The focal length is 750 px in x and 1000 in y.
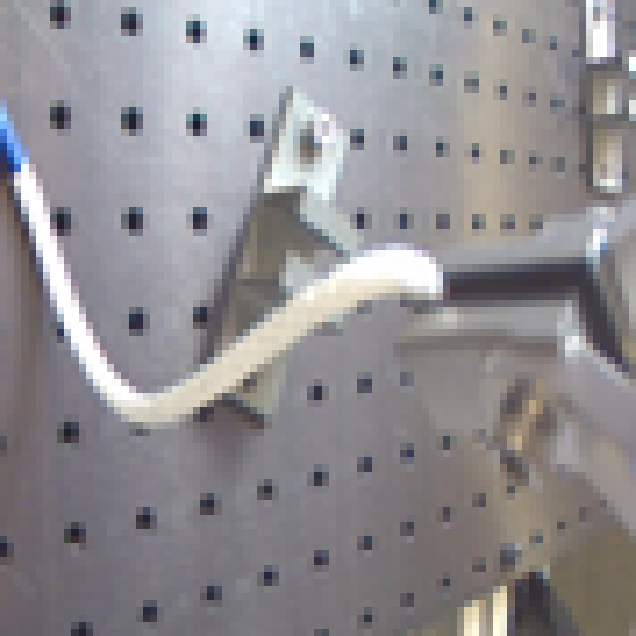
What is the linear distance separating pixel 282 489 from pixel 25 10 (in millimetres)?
150

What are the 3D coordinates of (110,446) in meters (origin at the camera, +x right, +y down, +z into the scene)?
(-0.063, 0.030, 0.223)

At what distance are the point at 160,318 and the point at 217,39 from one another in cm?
7.3

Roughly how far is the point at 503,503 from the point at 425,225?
11.4cm

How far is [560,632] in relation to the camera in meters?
1.16

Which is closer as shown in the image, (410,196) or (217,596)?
(217,596)

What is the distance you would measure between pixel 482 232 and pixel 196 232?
0.487 feet

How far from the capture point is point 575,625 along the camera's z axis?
1168 mm

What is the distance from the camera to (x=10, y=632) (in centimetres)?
20.2

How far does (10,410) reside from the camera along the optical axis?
203 millimetres

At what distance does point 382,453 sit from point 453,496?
0.05 meters

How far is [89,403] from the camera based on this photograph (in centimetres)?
21.9

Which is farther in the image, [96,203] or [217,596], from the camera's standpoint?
[217,596]

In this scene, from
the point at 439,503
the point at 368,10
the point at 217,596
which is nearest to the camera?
the point at 217,596

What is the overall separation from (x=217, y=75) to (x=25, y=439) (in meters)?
0.11

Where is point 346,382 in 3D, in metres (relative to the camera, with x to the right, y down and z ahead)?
(0.011, 0.018, 0.285)

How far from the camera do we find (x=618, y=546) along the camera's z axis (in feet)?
3.74

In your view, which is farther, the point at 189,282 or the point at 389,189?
the point at 389,189

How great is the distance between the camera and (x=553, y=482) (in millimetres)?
381

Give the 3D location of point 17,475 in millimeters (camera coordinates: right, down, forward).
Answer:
(-87, 34, 204)

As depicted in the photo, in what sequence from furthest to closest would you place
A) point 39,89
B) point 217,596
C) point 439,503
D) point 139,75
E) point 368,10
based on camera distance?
point 439,503
point 368,10
point 217,596
point 139,75
point 39,89

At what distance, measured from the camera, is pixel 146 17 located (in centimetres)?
22.8

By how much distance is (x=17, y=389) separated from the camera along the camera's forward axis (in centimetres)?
20.4
